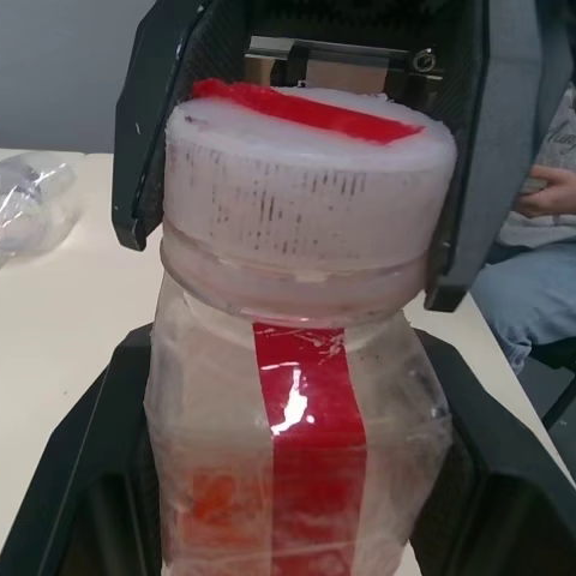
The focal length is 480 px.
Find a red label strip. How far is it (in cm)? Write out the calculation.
Location: (312, 413)
Endpoints: (274, 451), (365, 444)
Size in the image = sqrt((365 - 274)^2 + (451 - 444)^2) = 91 px
Actual size: about 1.1 cm
Depth = focal length * actual size / size in the image = 480 * 1.1 / 91 = 5.8 cm
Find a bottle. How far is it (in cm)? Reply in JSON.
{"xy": [270, 341], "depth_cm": 6.1}
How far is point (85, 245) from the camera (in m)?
0.38
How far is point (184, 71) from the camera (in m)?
0.07
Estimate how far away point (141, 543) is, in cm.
6.2
